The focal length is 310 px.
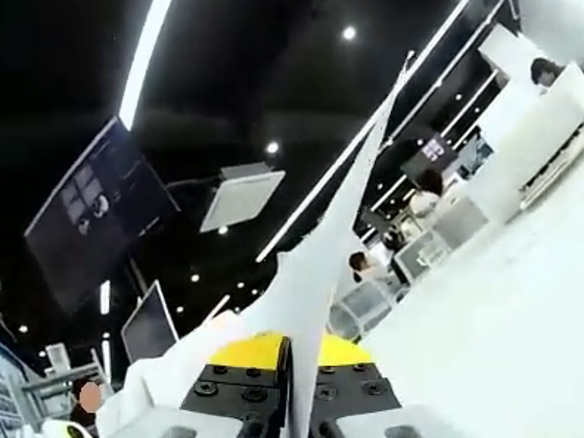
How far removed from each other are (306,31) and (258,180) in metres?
1.700

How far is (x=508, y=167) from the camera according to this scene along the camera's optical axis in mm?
575

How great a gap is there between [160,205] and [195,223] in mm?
3165

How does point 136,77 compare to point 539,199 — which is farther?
point 136,77

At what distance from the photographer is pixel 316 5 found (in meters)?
2.270

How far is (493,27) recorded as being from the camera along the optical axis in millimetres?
3818

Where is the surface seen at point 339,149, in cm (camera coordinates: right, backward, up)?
(71.2, -448.7, 102.0)

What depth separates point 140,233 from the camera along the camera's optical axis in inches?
28.89

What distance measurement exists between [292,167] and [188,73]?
2203 millimetres

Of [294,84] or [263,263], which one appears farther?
[263,263]

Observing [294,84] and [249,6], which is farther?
[294,84]

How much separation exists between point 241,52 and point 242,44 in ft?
0.237

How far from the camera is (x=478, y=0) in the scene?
314.9 centimetres

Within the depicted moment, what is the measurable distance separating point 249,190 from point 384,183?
11.030ft

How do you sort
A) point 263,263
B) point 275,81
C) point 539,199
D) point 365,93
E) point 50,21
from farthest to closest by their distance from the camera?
point 263,263
point 365,93
point 275,81
point 50,21
point 539,199

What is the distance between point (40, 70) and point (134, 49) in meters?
0.847

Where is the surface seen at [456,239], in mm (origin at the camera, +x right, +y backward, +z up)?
(1288, -2201, -182)

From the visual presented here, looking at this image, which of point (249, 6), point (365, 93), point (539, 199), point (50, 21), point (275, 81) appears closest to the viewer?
point (539, 199)

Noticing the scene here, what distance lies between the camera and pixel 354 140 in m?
4.442

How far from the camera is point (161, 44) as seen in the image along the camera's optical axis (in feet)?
6.213

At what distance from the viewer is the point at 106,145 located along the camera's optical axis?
739 millimetres

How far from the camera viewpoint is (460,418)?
14.7 cm

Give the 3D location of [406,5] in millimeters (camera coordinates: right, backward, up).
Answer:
(1303, -2705, 2364)
